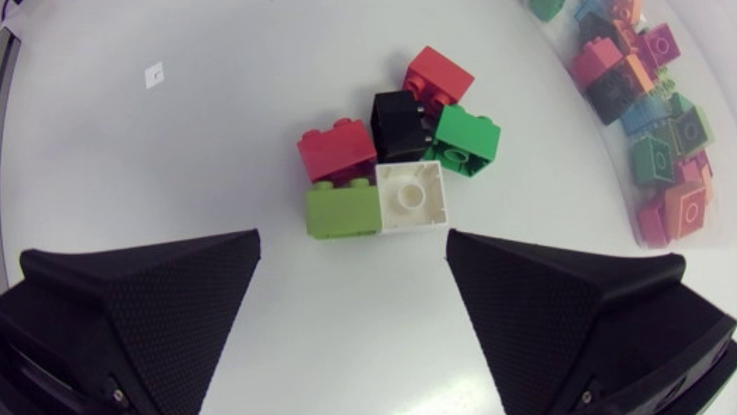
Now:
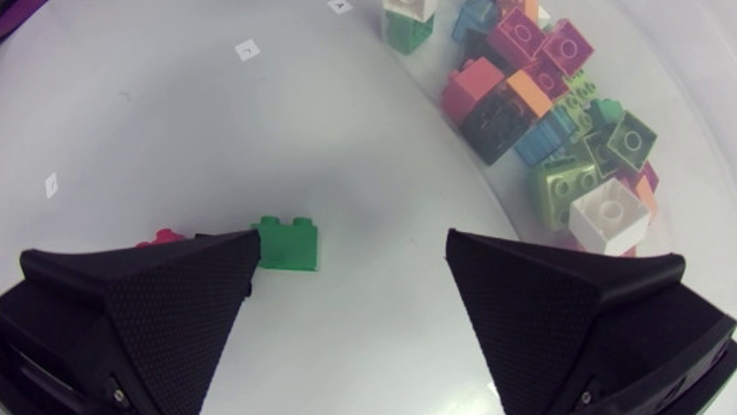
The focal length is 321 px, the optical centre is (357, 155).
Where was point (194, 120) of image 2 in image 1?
[354, 30]
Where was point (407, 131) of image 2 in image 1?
[545, 83]
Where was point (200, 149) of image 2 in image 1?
[362, 57]
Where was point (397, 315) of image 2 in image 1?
[535, 238]
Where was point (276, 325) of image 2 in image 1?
[433, 236]
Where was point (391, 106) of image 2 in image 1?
[533, 60]
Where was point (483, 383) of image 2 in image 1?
hidden
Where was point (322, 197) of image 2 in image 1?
hidden
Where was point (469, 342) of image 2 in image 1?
hidden
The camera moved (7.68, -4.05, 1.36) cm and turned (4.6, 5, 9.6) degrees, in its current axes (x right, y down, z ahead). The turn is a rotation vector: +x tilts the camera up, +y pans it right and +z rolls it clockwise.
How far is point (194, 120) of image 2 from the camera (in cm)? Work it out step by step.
Match in image 1: (354, 30)
Lens distortion: too large to triangulate
Depth by eye ≈ 19.5 cm
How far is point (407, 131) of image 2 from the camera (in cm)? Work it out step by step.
Match in image 1: (545, 83)
Lens distortion: too large to triangulate
Depth by eye ≈ 19.9 cm
